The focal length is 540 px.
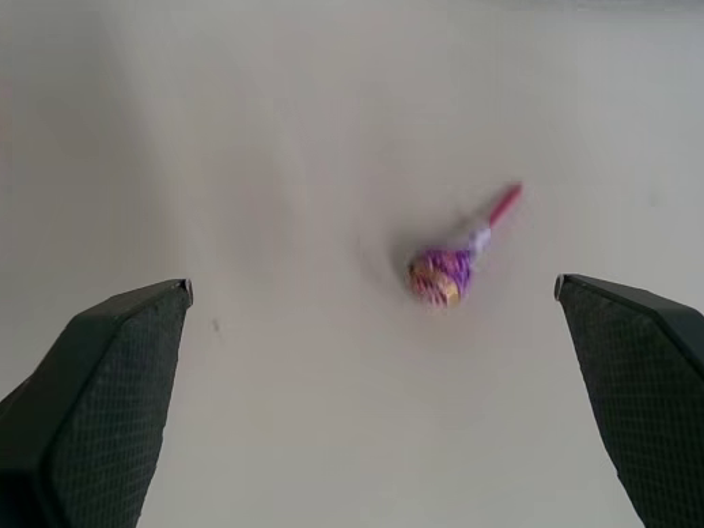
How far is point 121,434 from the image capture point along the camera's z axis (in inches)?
2.81

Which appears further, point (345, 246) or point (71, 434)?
point (345, 246)

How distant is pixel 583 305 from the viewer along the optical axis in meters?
0.095

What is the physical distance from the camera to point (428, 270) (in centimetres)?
21.6

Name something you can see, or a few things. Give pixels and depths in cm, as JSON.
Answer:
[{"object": "purple lollipop", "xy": [443, 272], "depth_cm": 21.5}]

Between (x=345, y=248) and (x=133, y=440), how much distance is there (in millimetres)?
154

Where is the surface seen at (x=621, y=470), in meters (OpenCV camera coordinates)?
(0.040, 0.031, 0.080)

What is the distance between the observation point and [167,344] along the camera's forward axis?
0.302 feet

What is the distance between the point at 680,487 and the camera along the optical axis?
0.067 metres

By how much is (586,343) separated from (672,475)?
0.092 ft

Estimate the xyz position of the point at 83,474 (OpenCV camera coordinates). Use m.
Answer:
(-0.031, 0.024, 0.062)

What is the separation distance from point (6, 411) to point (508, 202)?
0.217 m

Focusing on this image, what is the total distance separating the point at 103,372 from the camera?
0.067m

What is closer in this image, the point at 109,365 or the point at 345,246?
the point at 109,365

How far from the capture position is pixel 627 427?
3.09 inches

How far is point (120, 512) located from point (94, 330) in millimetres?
24

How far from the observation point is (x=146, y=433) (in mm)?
80
